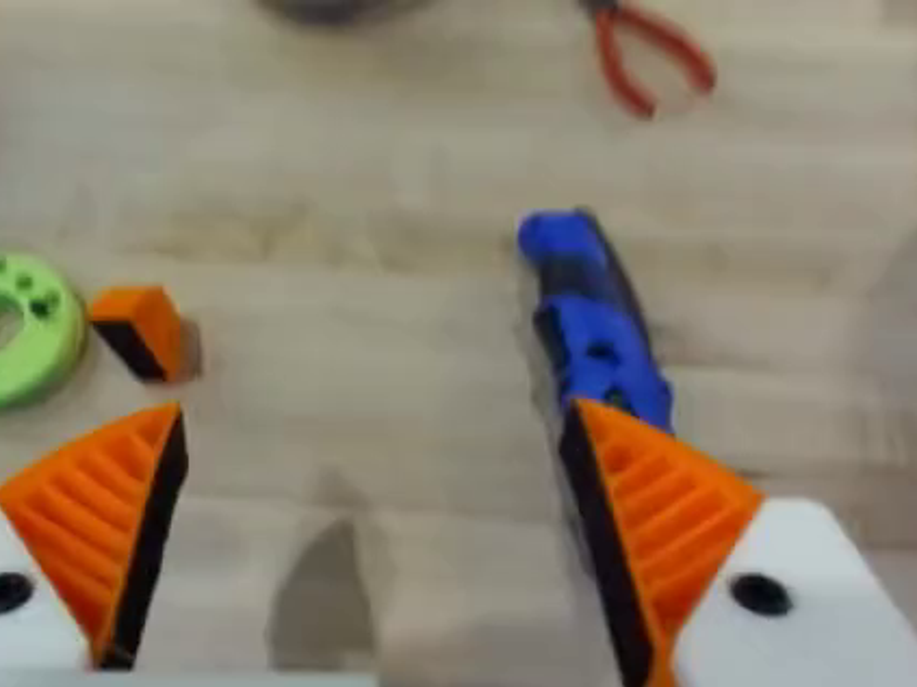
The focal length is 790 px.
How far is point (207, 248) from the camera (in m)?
0.454
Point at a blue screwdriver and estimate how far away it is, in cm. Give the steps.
Pixel: (592, 326)
Opposite edges: (543, 345), (638, 309)
Apparent span = √((638 − 543)² + (345 − 309)²) = 102 px
Real span ≈ 5.0 cm
Distance from the camera = focal length × real span ÷ apparent span = 790 × 5.0 ÷ 102 = 38.7 cm
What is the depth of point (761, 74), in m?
0.501
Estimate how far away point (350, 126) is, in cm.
48.6
